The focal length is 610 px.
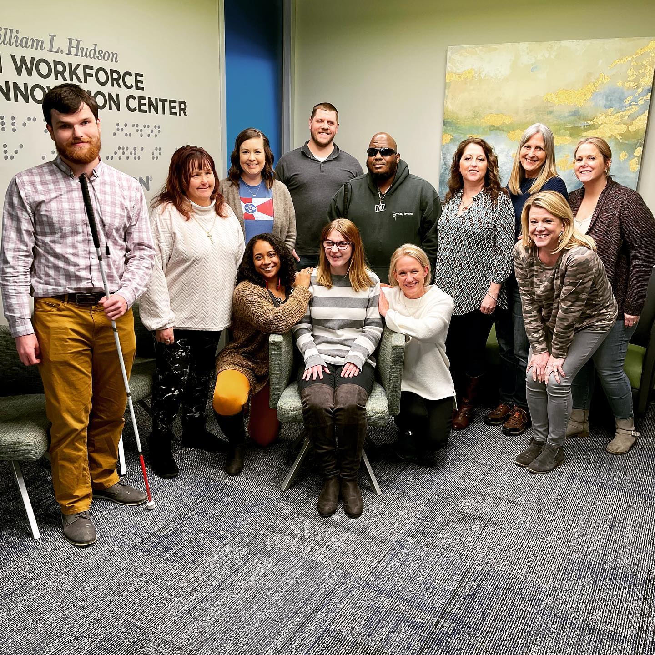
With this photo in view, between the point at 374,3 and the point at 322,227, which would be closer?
the point at 322,227

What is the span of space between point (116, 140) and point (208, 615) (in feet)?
8.92

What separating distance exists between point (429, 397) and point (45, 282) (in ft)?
5.87

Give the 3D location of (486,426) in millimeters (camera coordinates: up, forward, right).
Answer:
(-584, 3561, 932)

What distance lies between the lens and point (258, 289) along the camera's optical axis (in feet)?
9.41

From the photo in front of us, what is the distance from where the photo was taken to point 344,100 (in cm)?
503

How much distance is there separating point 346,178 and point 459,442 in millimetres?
1749

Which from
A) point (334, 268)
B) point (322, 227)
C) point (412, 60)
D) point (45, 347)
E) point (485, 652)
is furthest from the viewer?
point (412, 60)

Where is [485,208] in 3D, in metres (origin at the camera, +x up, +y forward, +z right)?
(0.63, 3.21, 0.84)

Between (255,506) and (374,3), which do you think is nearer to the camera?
(255,506)

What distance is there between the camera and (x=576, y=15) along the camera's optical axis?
418 centimetres

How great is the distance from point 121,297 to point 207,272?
547 millimetres

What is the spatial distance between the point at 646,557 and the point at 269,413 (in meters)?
1.81

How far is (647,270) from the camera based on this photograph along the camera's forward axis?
2975 mm

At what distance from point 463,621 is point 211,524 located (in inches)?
42.3

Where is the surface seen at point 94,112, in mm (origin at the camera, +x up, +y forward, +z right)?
(806, 2271, -873)

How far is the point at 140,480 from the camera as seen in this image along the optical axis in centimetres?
288

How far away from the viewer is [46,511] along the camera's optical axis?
2.58 metres

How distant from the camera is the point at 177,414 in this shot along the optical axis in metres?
3.27

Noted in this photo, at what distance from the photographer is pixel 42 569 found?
2.22 meters

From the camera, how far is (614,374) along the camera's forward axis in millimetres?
3094

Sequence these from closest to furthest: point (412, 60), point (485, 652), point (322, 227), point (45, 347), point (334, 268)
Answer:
point (485, 652) < point (45, 347) < point (334, 268) < point (322, 227) < point (412, 60)

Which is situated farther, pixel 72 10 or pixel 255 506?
pixel 72 10
